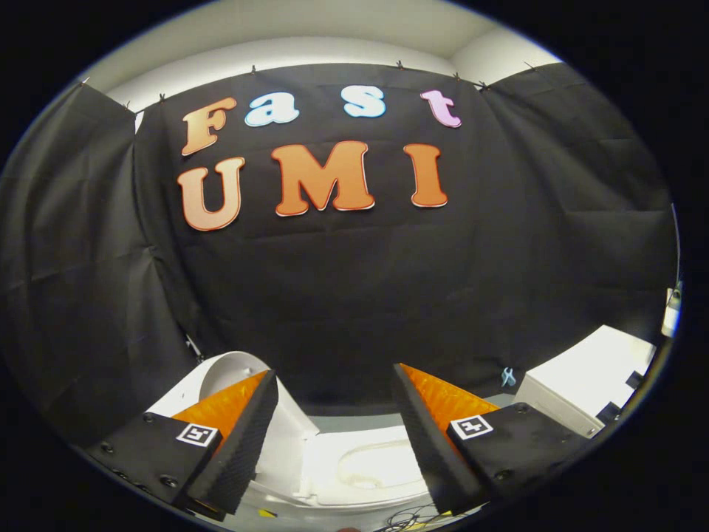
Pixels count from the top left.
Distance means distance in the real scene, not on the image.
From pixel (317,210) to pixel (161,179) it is 82 centimeters.
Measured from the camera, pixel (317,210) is 93 centimeters away.
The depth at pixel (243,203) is 89 centimeters.
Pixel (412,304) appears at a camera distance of 101 centimeters.
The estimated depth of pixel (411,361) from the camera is 105 centimeters.
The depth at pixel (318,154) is 92 centimeters.
